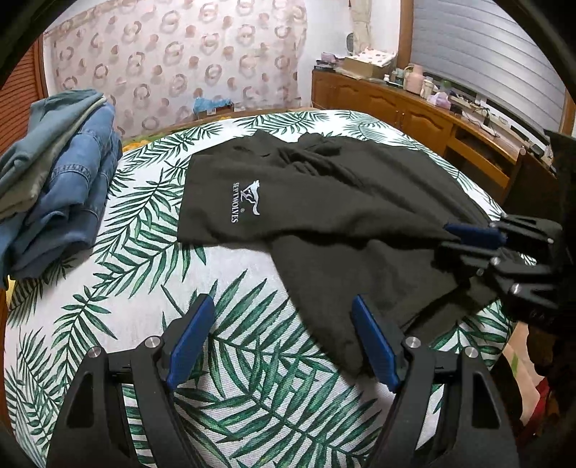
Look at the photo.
1. Who's closer to the camera, the point at 358,230 or the point at 291,124?
The point at 358,230.
2. Which lies at a shorter distance from the camera: the point at 469,296 or the point at 189,407?
The point at 189,407.
3. Quick one: depth of the point at 398,120? In mm, please. A rough figure will do.
1143 millimeters.
4. Tell me how far into the scene the point at 282,106 sits, measured from the camera. In mm, please. A rough figure will do.
1762 millimeters.
5. Depth to the point at 334,249, please. In mm, please. A rough figure will do.
148 millimeters.
6. I'd like to know the distance between the point at 189,407 and the point at 282,106. In mm, please. A rough figure will do.
2144 millimeters.
7. Could you work out the distance between the point at 469,296 and the point at 334,249? In mm, please. A rough figure will do.
116 millimeters.
